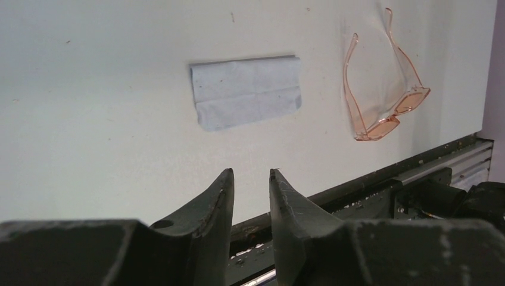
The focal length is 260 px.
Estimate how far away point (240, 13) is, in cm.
27.5
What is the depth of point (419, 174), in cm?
49.8
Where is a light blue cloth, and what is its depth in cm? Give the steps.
Location: (246, 90)
Opposite edges: (245, 60), (251, 122)
Span in pixels = sqrt((251 - 245)^2 + (122 - 60)^2) = 62 px
Real span: about 7.0 cm
Depth = focal length * real span / span in pixels = 260 * 7.0 / 62 = 29.4 cm
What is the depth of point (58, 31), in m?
0.204
